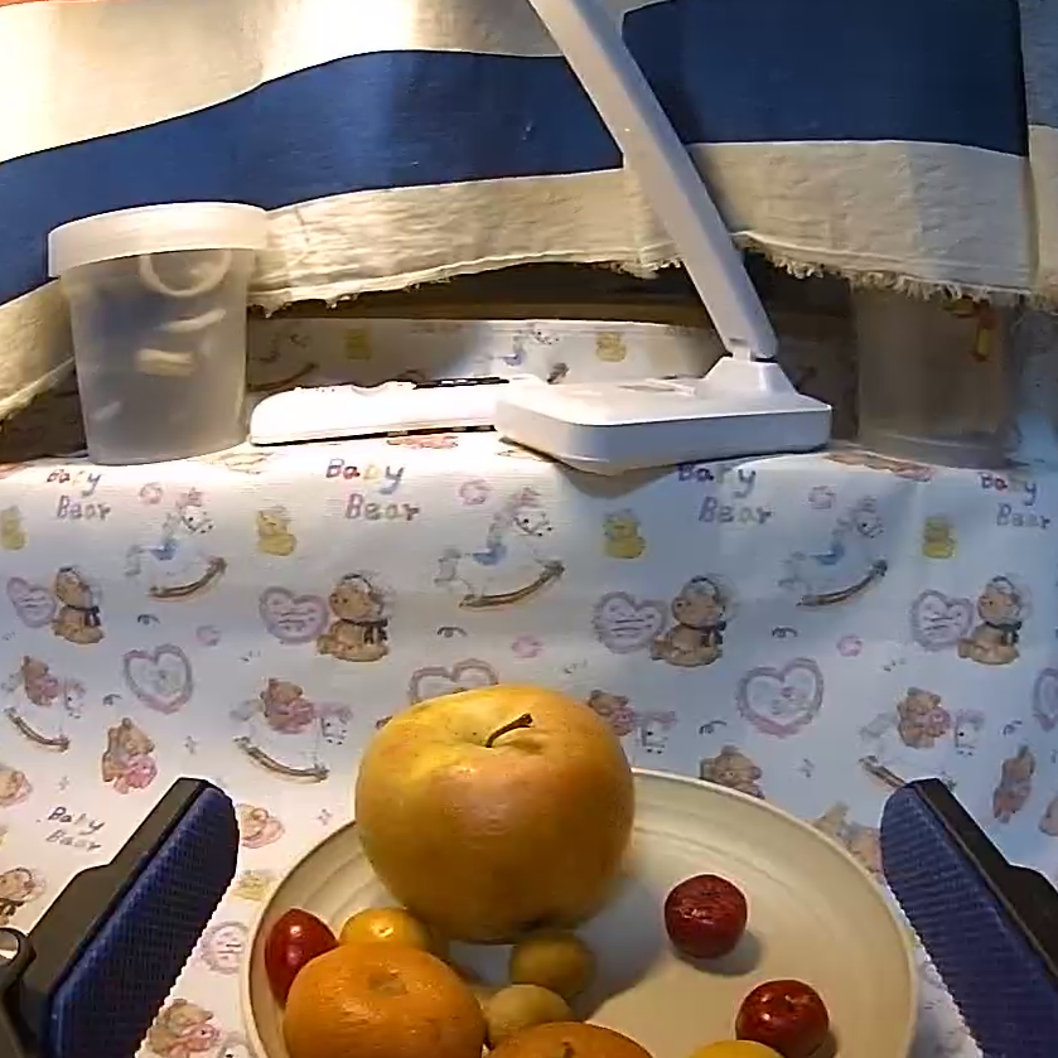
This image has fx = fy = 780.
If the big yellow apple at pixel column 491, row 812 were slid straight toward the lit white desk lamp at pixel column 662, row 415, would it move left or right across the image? Right.
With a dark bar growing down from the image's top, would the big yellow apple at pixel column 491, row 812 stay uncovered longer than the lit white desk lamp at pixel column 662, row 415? Yes.
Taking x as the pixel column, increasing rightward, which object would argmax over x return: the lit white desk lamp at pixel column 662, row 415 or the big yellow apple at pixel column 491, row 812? The lit white desk lamp.
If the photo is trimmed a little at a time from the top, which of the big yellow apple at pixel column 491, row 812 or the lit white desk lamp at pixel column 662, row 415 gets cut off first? The lit white desk lamp.
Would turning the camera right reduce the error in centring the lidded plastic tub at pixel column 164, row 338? No.
